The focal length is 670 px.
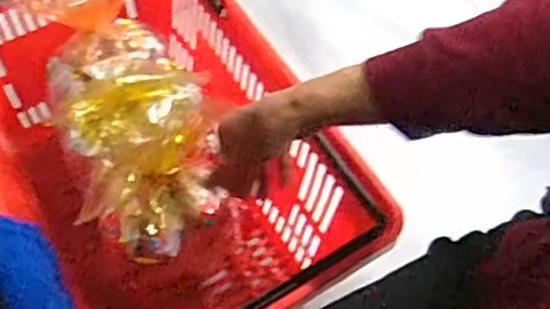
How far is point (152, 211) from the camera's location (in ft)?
2.168

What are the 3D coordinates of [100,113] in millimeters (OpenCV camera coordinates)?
(-180, -42, 681)

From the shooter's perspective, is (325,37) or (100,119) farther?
(325,37)

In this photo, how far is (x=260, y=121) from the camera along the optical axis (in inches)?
22.05

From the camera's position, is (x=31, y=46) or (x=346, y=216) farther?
(x=31, y=46)

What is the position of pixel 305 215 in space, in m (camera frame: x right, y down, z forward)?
(0.033, 0.066, 0.755)

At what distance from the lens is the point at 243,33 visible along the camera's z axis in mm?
720

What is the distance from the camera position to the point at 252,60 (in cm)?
71.5

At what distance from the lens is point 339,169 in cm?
65.4

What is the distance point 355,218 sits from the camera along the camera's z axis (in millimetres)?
661

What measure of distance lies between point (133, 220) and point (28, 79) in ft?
1.008

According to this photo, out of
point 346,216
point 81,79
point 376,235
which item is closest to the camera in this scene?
point 376,235

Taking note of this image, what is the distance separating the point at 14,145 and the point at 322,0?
1.708 ft

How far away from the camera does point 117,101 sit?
679mm

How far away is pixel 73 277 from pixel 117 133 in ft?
0.631

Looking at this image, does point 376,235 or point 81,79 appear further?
point 81,79

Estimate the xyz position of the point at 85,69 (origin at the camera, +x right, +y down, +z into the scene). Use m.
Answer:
(-0.221, -0.100, 0.766)

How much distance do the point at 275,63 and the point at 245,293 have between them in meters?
0.295

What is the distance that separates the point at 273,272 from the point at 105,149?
0.885 ft

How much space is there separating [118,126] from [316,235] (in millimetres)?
244

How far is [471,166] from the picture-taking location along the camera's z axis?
0.833 m

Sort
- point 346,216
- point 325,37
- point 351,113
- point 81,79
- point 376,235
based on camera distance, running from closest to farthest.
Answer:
point 351,113, point 376,235, point 346,216, point 81,79, point 325,37

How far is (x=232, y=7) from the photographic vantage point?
2.386ft
